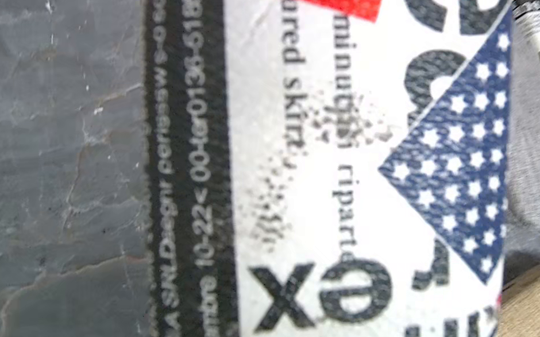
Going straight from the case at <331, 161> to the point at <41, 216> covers 20.4 centimetres.
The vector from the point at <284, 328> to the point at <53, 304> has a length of 18.7 centimetres.
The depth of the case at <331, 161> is 5.4 centimetres.
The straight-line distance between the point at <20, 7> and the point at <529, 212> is 33.2 centimetres.
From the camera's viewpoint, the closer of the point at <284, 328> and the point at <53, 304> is the point at <284, 328>.
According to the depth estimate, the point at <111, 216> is 22.2 centimetres from the camera.
